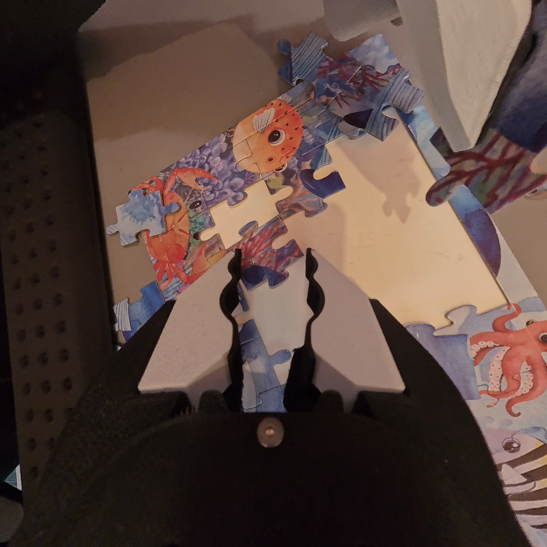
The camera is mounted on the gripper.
camera range to the red crab seen at x=174, y=234 - 18 centimeters.
the spot at x=423, y=203 range from camera - 14 centimeters.
viewer distance to the octopus seen at x=512, y=352 - 12 centimeters.
camera-to-orange pufferfish seen at x=268, y=139 distance - 17 centimeters.
the spot at x=152, y=199 depth - 18 centimeters.
